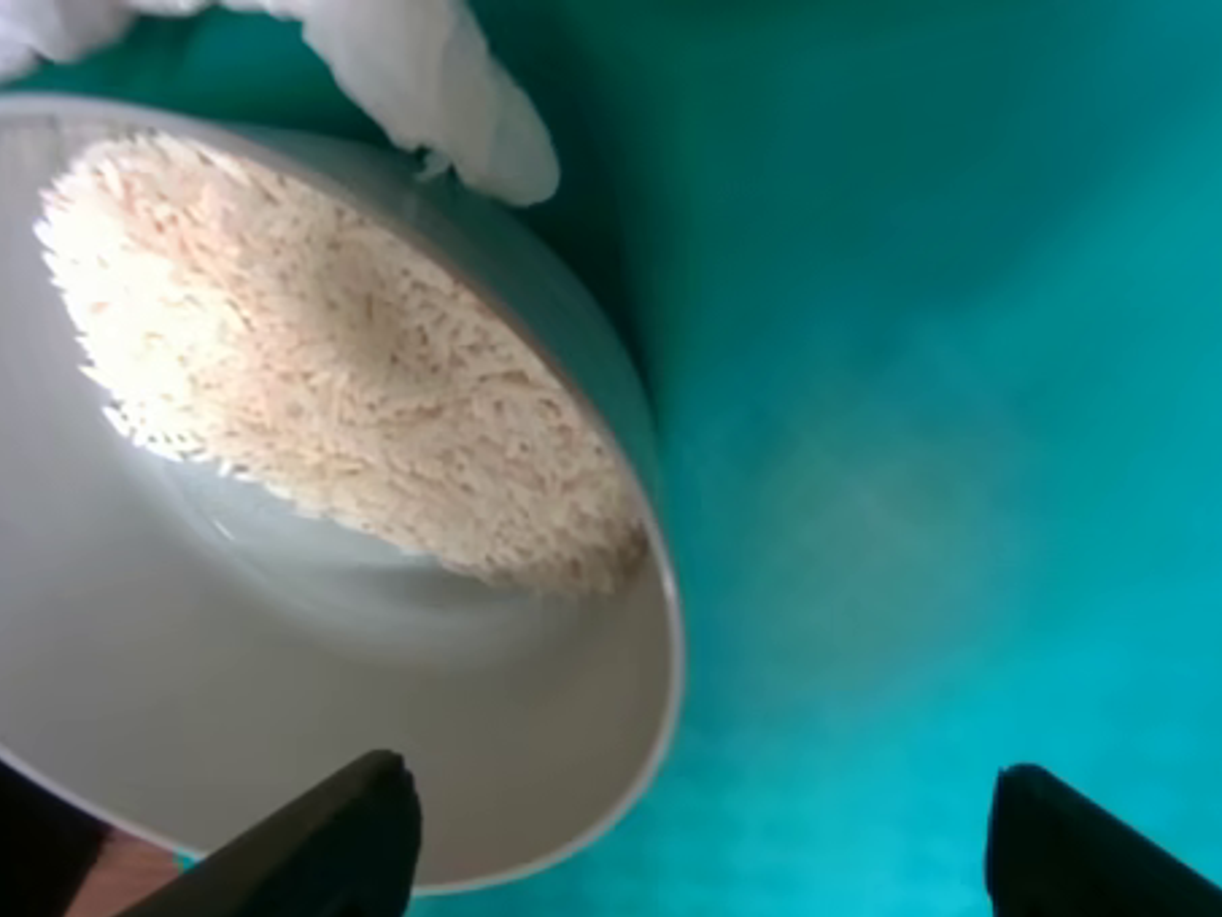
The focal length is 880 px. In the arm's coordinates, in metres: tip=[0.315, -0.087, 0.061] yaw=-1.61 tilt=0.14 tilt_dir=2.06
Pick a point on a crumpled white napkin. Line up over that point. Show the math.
Crumpled white napkin: at (419, 68)
Spot straight below the gripper: (743, 498)
Error right in the image ≈ -0.034 m
Error up in the image ≈ 0.070 m
Image right, in the arm's axes = (cos(yaw), sin(yaw)) = (cos(-1.61), sin(-1.61)) = (-0.039, -0.999)
Image up, in the arm's axes = (-sin(yaw), cos(yaw)) = (0.999, -0.039)
Move = error right × image right + error up × image up = -0.034 × (-0.039, -0.999) + 0.070 × (0.999, -0.039) = (0.071, 0.031) m
New position = tip + move = (0.315, -0.087) + (0.071, 0.031) = (0.386, -0.056) m
Distance to move = √(0.071² + 0.031²) = 0.077 m
Lined up before moving (within 0.02 m)? 0.077 ≥ 0.02, so no
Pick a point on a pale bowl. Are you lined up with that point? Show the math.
Pale bowl: at (165, 621)
Spot straight below the gripper: (743, 498)
Error right in the image ≈ -0.097 m
Error up in the image ≈ -0.018 m
Image right, in the arm's axes = (cos(yaw), sin(yaw)) = (cos(-1.61), sin(-1.61)) = (-0.039, -0.999)
Image up, in the arm's axes = (-sin(yaw), cos(yaw)) = (0.999, -0.039)
Move = error right × image right + error up × image up = -0.097 × (-0.039, -0.999) + (-0.018) × (0.999, -0.039) = (-0.014, 0.098) m
New position = tip + move = (0.315, -0.087) + (-0.014, 0.098) = (0.301, 0.011) m
Distance to move = √((-0.014)² + 0.098²) = 0.099 m
Lined up (within 0.02 m)? 0.099 ≥ 0.02, so no
